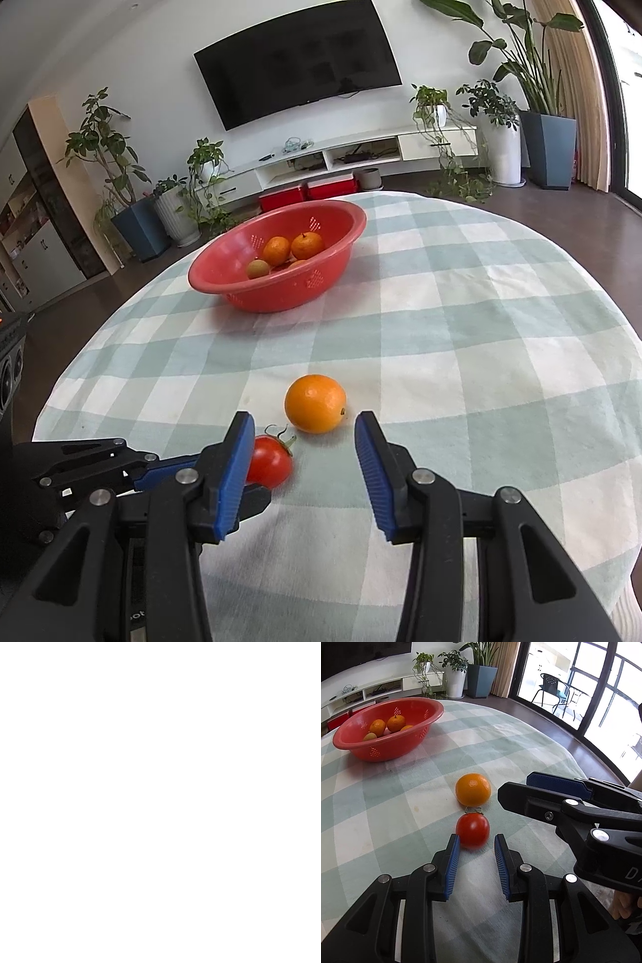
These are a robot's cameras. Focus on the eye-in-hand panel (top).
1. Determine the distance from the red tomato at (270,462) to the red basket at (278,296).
15.1 cm
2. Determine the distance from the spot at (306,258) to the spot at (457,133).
183.1 cm
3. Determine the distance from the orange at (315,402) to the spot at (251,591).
11.6 cm
